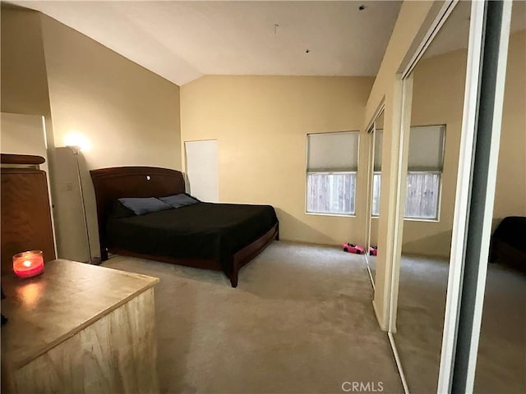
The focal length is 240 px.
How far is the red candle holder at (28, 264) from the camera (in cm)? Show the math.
Endpoints: (12, 264), (44, 264)
Physical span ≈ 14.5 cm
Span in pixels = 44 - 12 = 32 px
Distance from the camera = focal length × physical span / span in pixels = 240 × 14.5 / 32 = 108.8 cm
